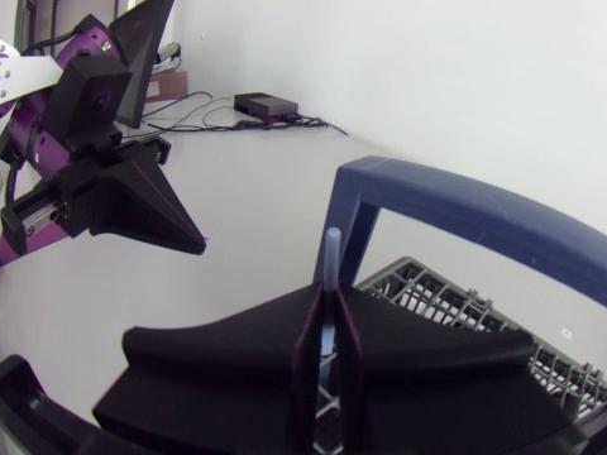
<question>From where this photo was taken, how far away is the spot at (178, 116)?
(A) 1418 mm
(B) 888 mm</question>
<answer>(B) 888 mm</answer>
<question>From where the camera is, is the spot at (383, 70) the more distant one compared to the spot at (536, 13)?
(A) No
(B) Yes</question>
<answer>(B) Yes</answer>
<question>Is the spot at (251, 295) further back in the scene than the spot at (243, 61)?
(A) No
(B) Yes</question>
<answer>(A) No</answer>
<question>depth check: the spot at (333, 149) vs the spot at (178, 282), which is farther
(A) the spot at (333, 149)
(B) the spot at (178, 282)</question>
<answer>(A) the spot at (333, 149)</answer>
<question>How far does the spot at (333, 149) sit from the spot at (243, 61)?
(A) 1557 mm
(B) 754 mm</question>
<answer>(B) 754 mm</answer>
